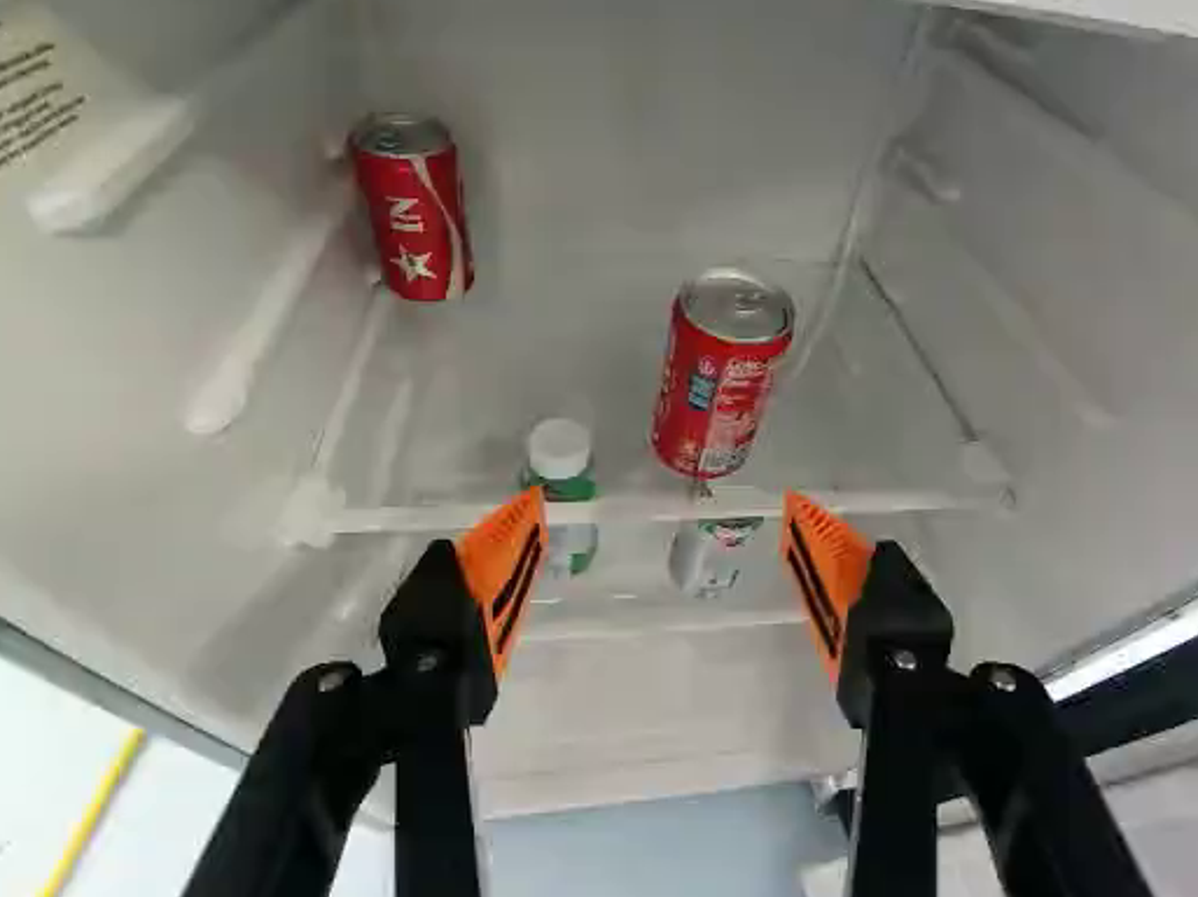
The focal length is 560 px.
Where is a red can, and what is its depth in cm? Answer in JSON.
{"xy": [405, 160], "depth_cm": 30.9}
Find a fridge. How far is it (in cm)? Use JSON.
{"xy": [1033, 101], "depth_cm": 31.0}
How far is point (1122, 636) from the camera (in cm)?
27.4
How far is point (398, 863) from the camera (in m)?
0.09
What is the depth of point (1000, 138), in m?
0.34
